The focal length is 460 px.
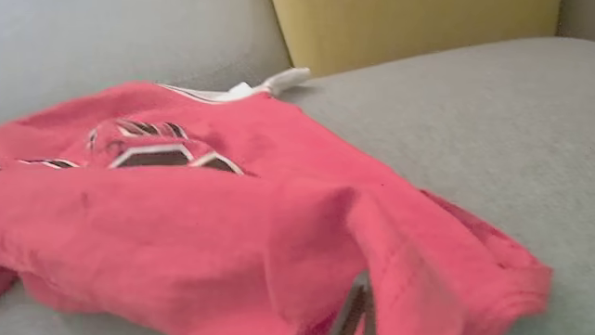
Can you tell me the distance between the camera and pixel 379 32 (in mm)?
495

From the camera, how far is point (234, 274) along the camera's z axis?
0.442 feet

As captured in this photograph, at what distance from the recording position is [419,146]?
0.283 metres

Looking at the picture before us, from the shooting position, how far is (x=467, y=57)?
39.9 centimetres

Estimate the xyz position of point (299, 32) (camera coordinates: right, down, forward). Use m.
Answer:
(0.005, -0.145, 0.533)

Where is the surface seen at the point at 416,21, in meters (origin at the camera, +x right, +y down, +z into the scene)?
(0.124, -0.150, 0.489)

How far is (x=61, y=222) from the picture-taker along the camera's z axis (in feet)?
0.585

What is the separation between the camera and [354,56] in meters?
0.512

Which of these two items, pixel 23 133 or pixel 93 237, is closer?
pixel 93 237

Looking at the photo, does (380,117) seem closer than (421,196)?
No

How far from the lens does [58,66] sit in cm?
60.5

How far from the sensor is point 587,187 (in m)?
0.224

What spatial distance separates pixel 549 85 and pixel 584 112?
44mm

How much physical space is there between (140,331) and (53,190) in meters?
0.073

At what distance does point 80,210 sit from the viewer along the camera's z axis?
173 mm

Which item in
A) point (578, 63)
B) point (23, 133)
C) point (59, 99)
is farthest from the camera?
point (59, 99)

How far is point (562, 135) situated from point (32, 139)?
0.314 m

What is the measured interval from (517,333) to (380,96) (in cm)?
22.2

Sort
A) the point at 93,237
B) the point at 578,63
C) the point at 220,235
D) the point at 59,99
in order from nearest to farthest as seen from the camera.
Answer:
the point at 220,235, the point at 93,237, the point at 578,63, the point at 59,99

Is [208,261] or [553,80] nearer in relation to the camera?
[208,261]

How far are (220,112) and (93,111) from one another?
0.270 ft

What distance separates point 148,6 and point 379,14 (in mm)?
354

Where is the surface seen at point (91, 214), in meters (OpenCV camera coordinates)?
(-0.069, 0.017, 0.168)
